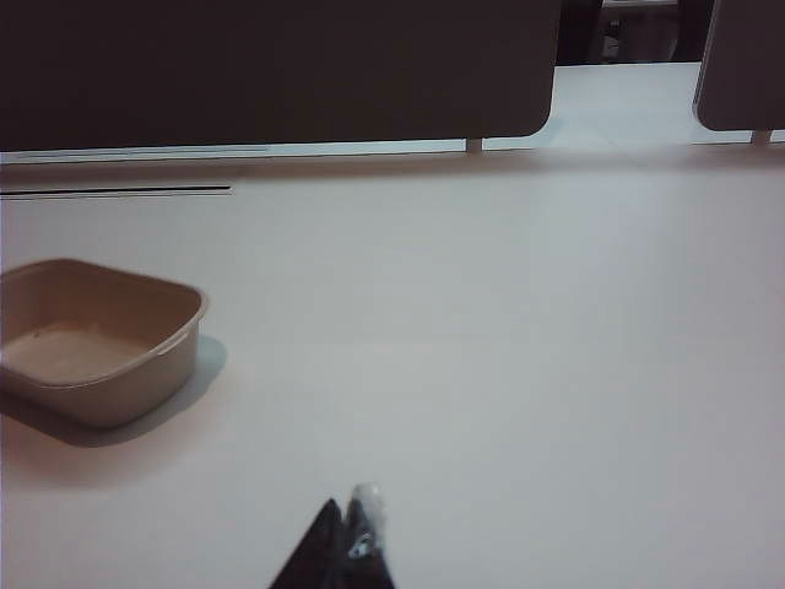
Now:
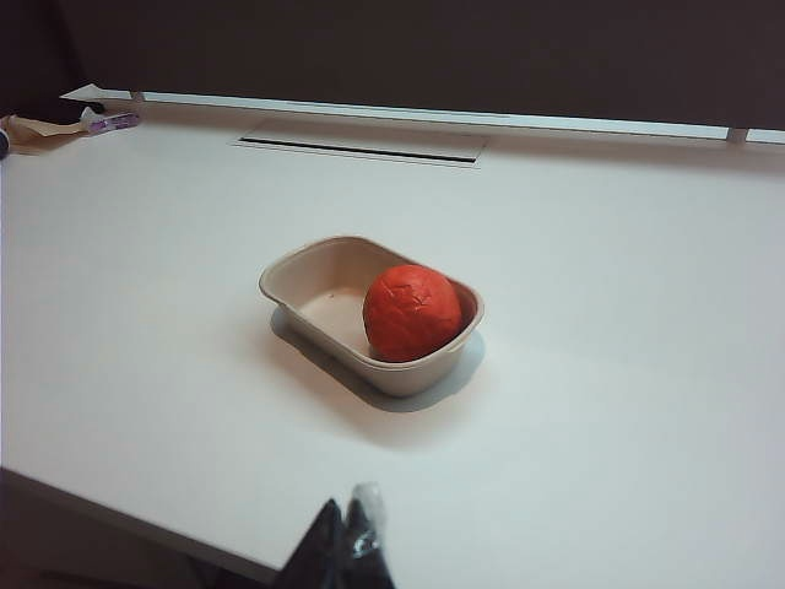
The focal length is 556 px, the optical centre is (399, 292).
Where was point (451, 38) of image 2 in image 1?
[188, 69]
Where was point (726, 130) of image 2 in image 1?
[464, 142]
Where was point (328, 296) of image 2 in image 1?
[31, 336]
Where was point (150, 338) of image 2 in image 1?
out of view
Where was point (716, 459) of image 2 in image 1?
[463, 411]
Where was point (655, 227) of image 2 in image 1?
[405, 223]
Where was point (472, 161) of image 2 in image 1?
[227, 188]
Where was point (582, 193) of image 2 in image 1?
[337, 204]
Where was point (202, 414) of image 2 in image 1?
out of view
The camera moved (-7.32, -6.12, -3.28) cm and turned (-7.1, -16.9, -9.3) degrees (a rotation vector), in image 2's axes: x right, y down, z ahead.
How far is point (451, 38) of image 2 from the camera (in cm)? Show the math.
Same point in image 1: (188, 69)
Lens distortion: small
Corrected for the turn = (188, 69) rotated by (7.1, 16.9, 9.3) degrees = (397, -19)
Disparity in y = -19 - 38 = -57 px
Pixels from centre = -19 - 292 = -311 px
Depth = (focal length * move down - pixels from centre * move ahead) / disparity = (556 * (-6.12) - (-311) * (-3.28)) / (-57) = (-3402.72 - 1020.08) / (-57) = -4422.8 / (-57) = 77.6 cm
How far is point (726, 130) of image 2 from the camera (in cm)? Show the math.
Same point in image 1: (464, 142)
Lens distortion: small
Corrected for the turn = (464, 142) rotated by (7.1, 16.9, 9.3) degrees = (682, 76)
Disparity in y = 76 - 130 = -54 px
Pixels from centre = 76 - 292 = -216 px
Depth = (focal length * move down - pixels from centre * move ahead) / disparity = (556 * (-6.12) - (-216) * (-3.28)) / (-54) = (-3402.72 - 708.48) / (-54) = -4111.2 / (-54) = 76.1 cm
